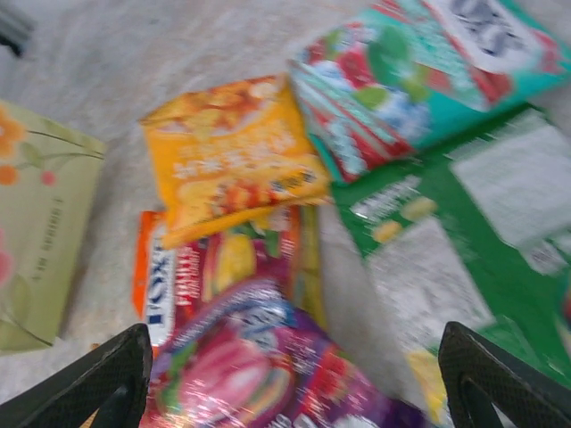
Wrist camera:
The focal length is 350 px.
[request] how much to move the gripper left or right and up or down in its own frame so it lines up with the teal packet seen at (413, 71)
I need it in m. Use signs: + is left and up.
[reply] [-0.077, +0.058]
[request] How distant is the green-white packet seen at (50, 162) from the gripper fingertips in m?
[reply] 0.289
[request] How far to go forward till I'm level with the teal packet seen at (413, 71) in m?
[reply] 0.175
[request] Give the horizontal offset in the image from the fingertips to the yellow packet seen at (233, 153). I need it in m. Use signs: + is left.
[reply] +0.046
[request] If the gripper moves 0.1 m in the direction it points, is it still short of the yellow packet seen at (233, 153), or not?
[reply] Yep.
